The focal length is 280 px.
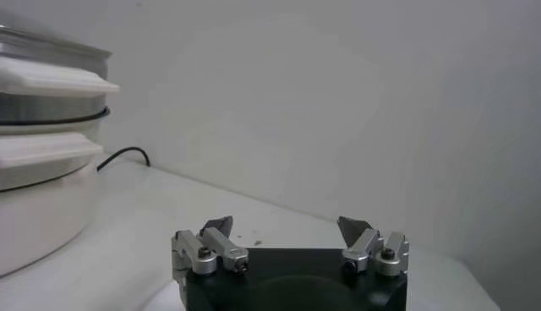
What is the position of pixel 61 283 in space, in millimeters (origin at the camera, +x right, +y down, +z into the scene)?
(-200, 119, 258)

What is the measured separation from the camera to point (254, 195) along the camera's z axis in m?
0.563

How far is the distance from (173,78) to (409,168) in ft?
1.585

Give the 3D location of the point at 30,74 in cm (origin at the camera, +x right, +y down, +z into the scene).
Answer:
(-16.8, -5.7, 19.0)

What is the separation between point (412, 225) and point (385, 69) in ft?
0.920

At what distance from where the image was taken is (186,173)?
0.593 m

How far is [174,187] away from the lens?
52.9cm

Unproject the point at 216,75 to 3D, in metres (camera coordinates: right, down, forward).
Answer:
(-0.110, -0.157, 0.537)

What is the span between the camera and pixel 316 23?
0.476 m

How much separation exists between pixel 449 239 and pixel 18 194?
23.74 inches

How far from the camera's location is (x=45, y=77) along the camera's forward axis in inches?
7.77

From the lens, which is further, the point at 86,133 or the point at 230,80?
the point at 230,80

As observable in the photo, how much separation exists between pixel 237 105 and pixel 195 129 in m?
0.106

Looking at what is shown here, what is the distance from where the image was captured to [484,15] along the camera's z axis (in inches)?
16.36

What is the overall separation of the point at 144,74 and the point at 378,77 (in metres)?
0.463

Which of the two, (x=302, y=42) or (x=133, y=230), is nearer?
(x=133, y=230)

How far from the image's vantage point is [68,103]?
25.6 cm

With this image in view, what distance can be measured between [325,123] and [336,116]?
0.88 inches

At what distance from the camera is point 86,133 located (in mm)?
289

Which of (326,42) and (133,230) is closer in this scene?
(133,230)

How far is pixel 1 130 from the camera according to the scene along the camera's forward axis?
209 millimetres

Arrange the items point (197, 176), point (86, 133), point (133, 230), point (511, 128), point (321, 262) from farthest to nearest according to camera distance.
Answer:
1. point (197, 176)
2. point (511, 128)
3. point (133, 230)
4. point (86, 133)
5. point (321, 262)

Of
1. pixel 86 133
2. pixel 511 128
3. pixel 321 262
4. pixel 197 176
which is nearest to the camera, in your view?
pixel 321 262
